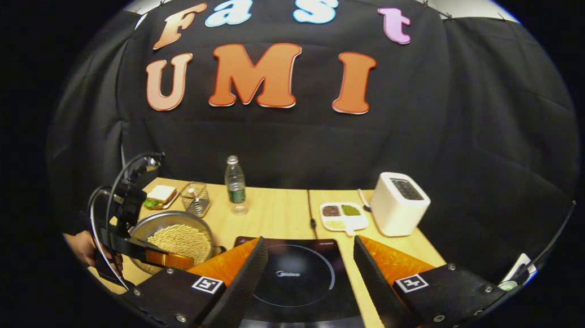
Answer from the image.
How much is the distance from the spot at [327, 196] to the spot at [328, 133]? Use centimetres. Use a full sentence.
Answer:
A straight line from the spot at [327, 196] to the spot at [328, 133] would be 30.6 centimetres long.
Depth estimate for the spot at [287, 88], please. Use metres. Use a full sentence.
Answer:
The spot at [287, 88] appears at a camera distance of 0.661 metres.
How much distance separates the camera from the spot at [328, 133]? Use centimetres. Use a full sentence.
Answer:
Relative to the camera, the spot at [328, 133] sits at a depth of 74.6 centimetres.
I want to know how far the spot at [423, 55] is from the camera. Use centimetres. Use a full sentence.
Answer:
The distance from the camera to the spot at [423, 55] is 55.7 centimetres.
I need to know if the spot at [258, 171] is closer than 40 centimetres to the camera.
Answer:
No.
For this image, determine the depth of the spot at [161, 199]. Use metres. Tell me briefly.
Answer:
The spot at [161, 199] sits 0.518 metres from the camera.
